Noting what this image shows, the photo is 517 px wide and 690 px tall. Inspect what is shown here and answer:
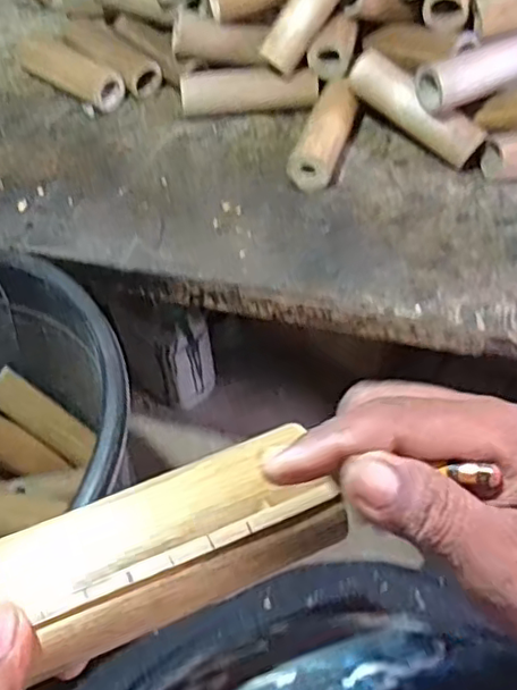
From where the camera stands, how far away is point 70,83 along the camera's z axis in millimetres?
915

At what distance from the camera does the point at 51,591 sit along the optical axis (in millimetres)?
256

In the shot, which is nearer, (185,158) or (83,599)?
(83,599)

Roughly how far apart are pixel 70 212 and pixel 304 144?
0.293m

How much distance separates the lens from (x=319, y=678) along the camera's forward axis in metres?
0.307

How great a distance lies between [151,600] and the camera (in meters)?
0.269

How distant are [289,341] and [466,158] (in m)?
0.512

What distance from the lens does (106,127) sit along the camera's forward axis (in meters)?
0.918

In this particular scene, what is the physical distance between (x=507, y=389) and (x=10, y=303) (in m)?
0.811

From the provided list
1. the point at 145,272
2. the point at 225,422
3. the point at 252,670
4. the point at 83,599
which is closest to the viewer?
the point at 83,599

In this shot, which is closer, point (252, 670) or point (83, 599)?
point (83, 599)

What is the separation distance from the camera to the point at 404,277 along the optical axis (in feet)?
2.363

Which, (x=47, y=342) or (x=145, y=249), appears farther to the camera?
(x=47, y=342)

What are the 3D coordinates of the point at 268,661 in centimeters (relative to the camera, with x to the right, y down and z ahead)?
(0.4, 14.9, 32.2)

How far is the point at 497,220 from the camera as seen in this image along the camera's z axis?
2.554 ft

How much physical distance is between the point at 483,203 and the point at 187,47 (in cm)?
44.4

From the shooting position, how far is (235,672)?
32.2 cm

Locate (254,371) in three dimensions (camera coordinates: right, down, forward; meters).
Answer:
(-0.008, 0.049, 1.243)

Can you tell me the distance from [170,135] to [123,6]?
226mm

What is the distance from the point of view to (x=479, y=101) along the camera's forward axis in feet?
2.737

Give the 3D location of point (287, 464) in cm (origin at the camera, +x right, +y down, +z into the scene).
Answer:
(0.9, 3.9, 22.3)

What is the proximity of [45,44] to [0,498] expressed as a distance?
2.147 ft

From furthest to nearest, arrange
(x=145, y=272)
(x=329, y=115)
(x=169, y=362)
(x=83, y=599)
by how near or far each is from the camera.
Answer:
(x=169, y=362), (x=329, y=115), (x=145, y=272), (x=83, y=599)
